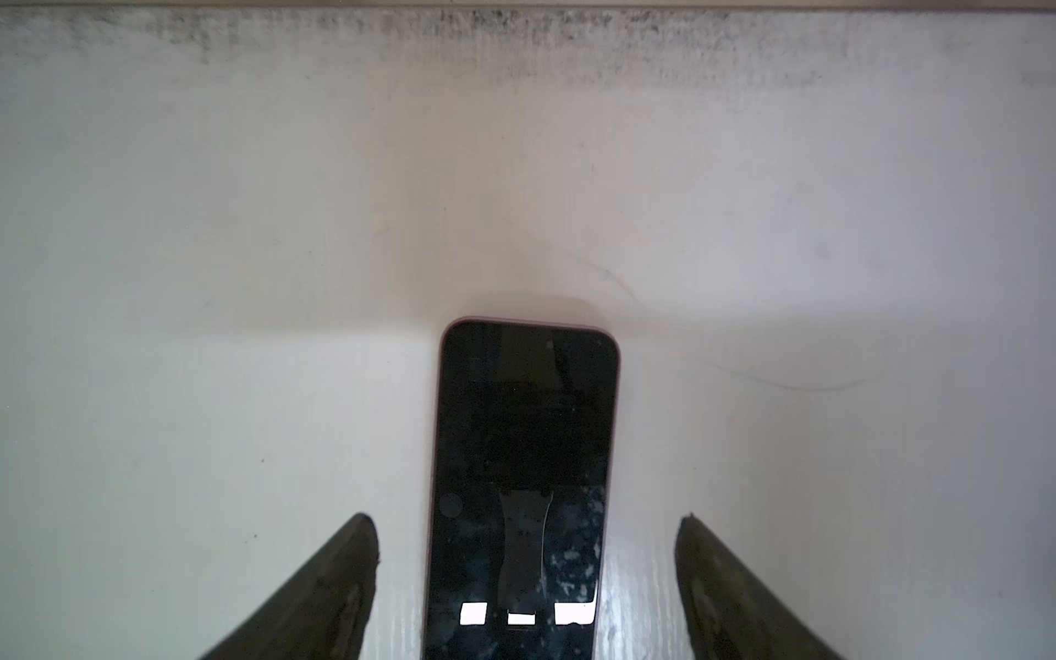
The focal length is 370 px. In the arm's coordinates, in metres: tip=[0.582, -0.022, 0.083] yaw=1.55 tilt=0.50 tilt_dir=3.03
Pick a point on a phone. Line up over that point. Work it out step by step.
Phone: at (526, 402)
Going straight down, the gripper lands at: (520, 465)
Error right in the image ≈ 0.003 m
Error up in the image ≈ 0.024 m
Image right, in the arm's axes = (cos(yaw), sin(yaw)) = (cos(1.55), sin(1.55)) = (0.021, 1.000)
Image up, in the arm's axes = (-sin(yaw), cos(yaw)) = (-1.000, 0.021)
Move = error right × image right + error up × image up = 0.003 × (0.021, 1.000) + 0.024 × (-1.000, 0.021) = (-0.024, 0.004) m
Goal = tip + move = (0.582, -0.022) + (-0.024, 0.004) = (0.558, -0.018) m
Distance to move = √((-0.024)² + 0.004²) = 0.024 m
Lined up before moving (within 0.02 m)? 0.024 ≥ 0.02, so no
